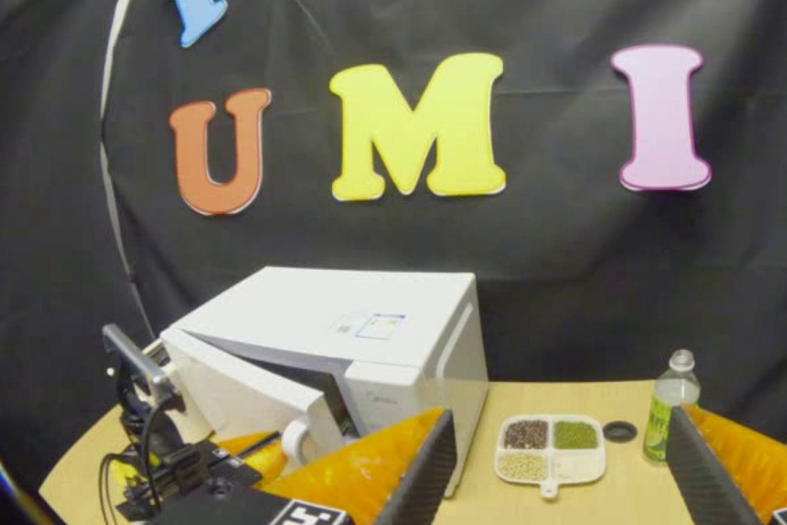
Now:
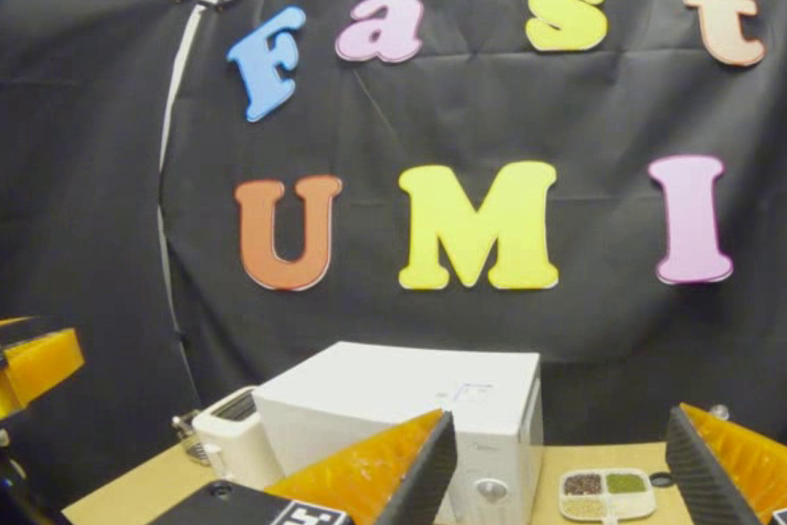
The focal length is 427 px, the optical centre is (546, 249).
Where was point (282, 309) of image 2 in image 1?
[218, 234]
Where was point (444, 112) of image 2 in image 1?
[379, 9]
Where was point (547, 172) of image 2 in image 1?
[493, 64]
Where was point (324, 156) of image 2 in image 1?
[255, 70]
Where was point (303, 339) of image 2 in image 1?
[239, 264]
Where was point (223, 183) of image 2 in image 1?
[159, 113]
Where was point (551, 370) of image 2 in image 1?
[494, 291]
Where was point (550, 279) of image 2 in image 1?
[496, 184]
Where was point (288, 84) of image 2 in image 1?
[221, 5]
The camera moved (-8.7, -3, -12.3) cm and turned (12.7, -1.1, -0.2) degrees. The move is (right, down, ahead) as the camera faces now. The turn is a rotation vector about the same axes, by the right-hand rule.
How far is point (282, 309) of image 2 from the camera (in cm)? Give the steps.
Same point in image 1: (218, 234)
Lens distortion: too large to triangulate
Depth ≈ 91.2 cm
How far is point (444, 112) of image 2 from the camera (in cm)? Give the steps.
Same point in image 1: (379, 9)
Lens distortion: too large to triangulate
Depth ≈ 90.7 cm
